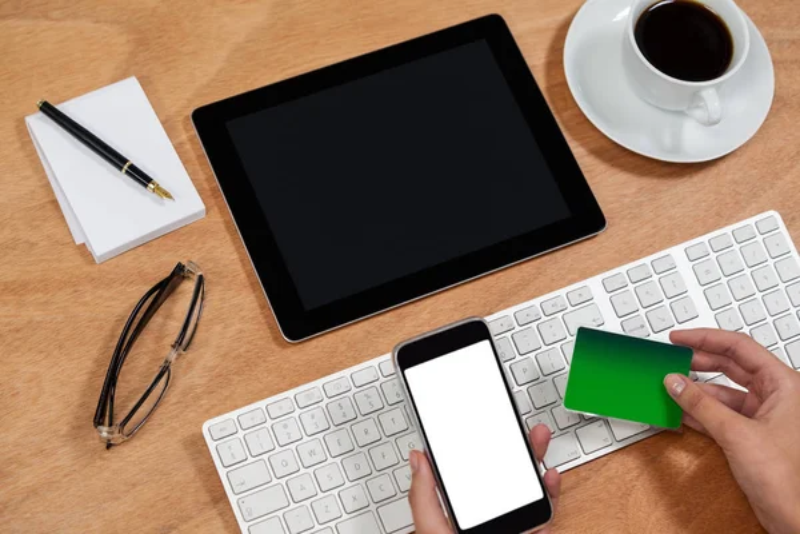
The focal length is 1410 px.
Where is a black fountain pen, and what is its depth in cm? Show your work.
Position in the image: (103, 150)
Edges: (38, 103), (174, 199)
Span in the image = √((174 − 38)² + (199 − 103)²) = 166 px
Physical span ≈ 11.6 cm
Distance from the camera = focal length × physical span / span in the image = 1410 × 11.6 / 166 = 98.5 cm
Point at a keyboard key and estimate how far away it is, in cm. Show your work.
Position in the image: (263, 502)
Edges: (240, 510), (286, 494)
Span in the image = √((286 − 240)² + (510 − 494)²) = 49 px
Physical span ≈ 3.2 cm
Distance from the camera = focal length × physical span / span in the image = 1410 × 3.2 / 49 = 92.1 cm
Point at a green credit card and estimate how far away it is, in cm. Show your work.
Position in the image: (624, 378)
Edges: (570, 367), (687, 374)
Span in the image = √((687 − 570)² + (374 − 367)²) = 117 px
Physical span ≈ 7.9 cm
Distance from the camera = focal length × physical span / span in the image = 1410 × 7.9 / 117 = 95.2 cm
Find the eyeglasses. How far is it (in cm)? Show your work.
Position in the image: (166, 367)
Edges: (106, 447), (192, 262)
Span in the image = √((192 − 106)² + (447 − 262)²) = 204 px
Physical span ≈ 14.0 cm
Distance from the camera = focal length × physical span / span in the image = 1410 × 14.0 / 204 = 96.8 cm
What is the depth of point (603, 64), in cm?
103.3
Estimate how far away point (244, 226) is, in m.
0.982
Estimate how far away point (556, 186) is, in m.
1.000
